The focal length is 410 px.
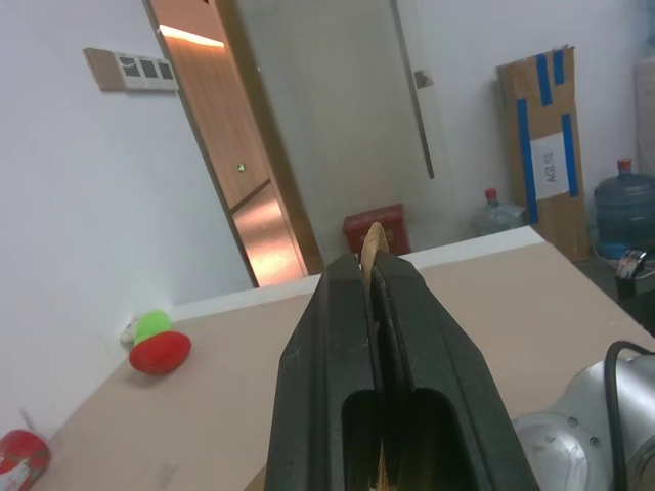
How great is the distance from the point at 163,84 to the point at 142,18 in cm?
17.2

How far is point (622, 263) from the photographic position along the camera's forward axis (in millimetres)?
926

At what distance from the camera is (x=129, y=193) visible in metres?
0.865

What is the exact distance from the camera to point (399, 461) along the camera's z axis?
0.218 ft

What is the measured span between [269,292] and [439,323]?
2.646 ft

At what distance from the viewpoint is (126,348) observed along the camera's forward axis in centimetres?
75.2

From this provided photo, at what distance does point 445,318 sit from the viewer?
0.070m

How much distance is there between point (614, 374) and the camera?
0.217m

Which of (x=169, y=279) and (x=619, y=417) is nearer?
(x=619, y=417)

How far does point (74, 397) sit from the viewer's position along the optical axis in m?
0.630

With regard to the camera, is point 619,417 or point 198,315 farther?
point 198,315

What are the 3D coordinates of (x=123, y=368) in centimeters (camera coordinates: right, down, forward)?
(-36.1, 21.7, 71.4)

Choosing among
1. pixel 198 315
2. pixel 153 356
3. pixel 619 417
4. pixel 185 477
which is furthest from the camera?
pixel 198 315

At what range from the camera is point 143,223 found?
88.5 cm

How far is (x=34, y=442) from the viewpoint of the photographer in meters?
0.497

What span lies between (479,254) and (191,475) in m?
0.570

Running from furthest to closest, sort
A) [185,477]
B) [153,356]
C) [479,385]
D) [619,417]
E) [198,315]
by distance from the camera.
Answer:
[198,315] → [153,356] → [185,477] → [619,417] → [479,385]

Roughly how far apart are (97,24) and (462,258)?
2.952 feet

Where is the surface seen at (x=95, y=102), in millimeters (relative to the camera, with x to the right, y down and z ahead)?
(-475, -296, 825)

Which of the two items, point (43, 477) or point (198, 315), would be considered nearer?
point (43, 477)

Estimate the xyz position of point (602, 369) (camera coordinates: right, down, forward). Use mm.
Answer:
(154, 69, 224)

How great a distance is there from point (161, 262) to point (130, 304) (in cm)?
14.2
